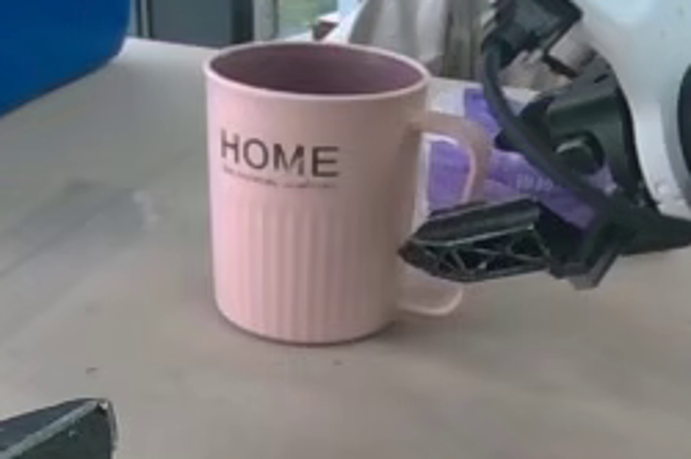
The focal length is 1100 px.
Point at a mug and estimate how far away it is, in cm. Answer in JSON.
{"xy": [316, 192], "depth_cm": 34.7}
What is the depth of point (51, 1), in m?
0.57
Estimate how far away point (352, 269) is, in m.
0.36
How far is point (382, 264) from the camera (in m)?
0.37
